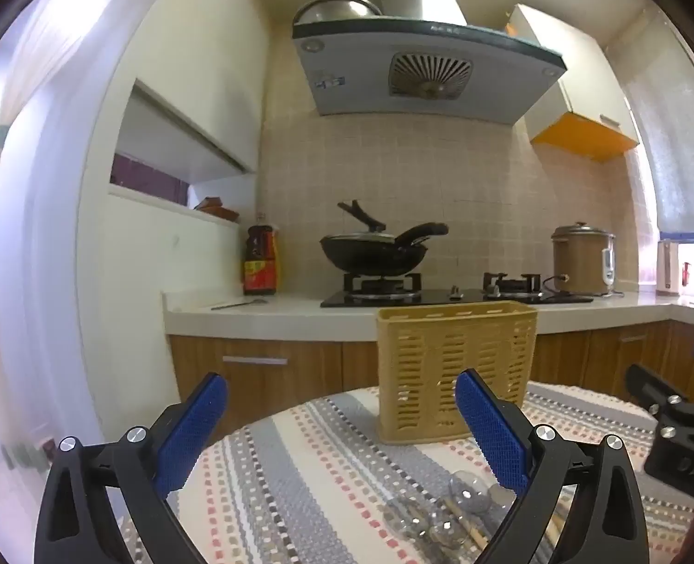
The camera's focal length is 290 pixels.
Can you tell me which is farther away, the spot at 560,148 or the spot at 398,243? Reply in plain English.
My answer is the spot at 560,148.
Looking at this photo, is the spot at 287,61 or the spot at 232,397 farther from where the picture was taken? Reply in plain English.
The spot at 287,61, I'd say.
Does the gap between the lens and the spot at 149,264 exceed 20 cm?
Yes.
